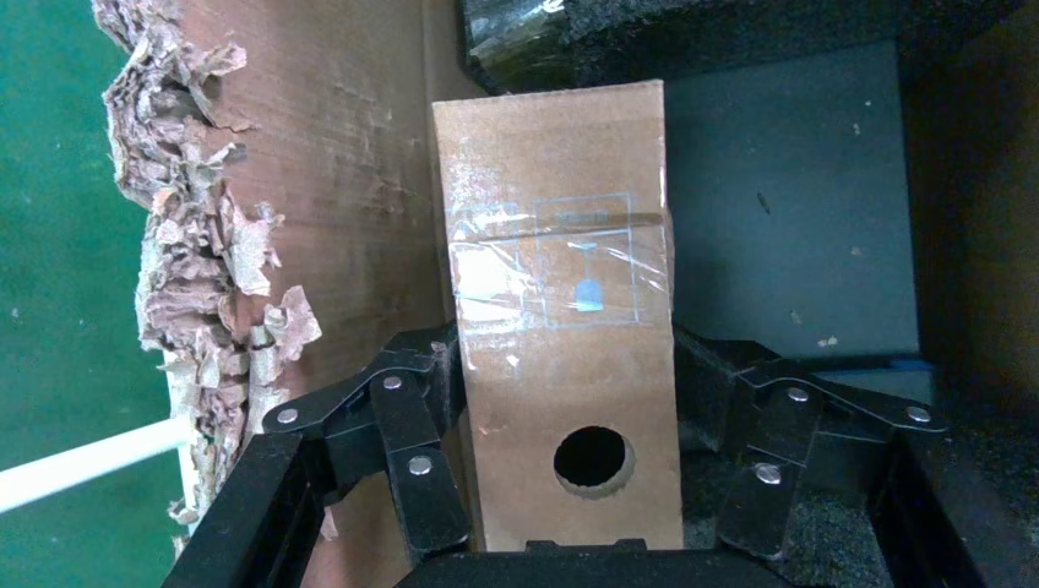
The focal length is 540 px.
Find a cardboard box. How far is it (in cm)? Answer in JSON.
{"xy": [550, 156], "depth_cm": 13.1}
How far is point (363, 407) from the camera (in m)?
0.12
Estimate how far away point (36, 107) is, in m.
0.36
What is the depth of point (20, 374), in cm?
41.1
